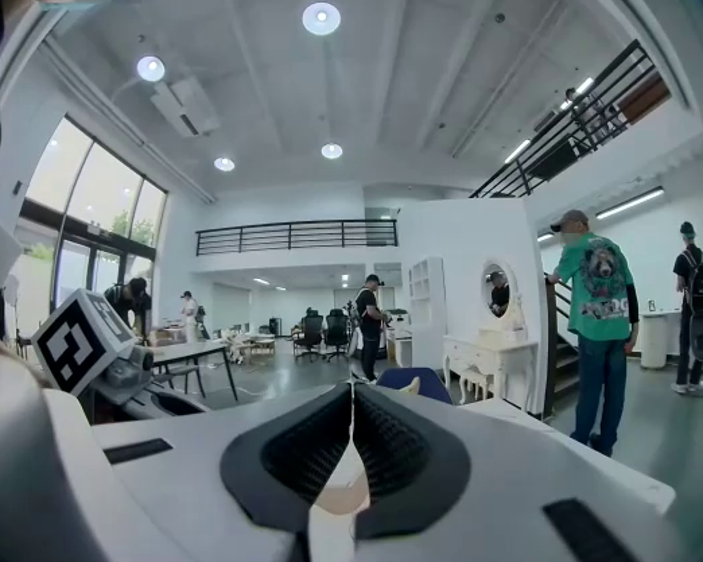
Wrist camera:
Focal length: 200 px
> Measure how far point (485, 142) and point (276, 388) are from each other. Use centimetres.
806.3cm.
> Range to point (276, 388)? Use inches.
108.5in.
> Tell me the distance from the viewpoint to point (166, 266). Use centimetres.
399.7cm.
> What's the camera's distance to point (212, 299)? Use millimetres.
6100mm.
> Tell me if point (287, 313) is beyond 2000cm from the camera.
No.
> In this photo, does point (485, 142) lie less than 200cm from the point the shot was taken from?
No.
